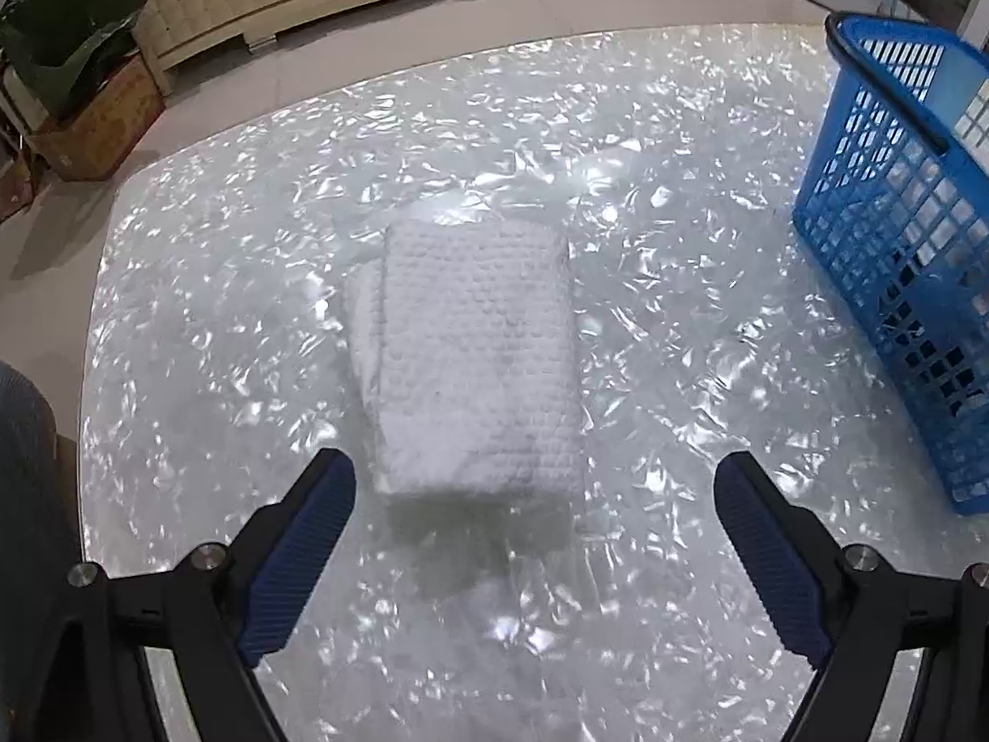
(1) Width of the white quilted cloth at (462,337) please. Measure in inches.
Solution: 3.6
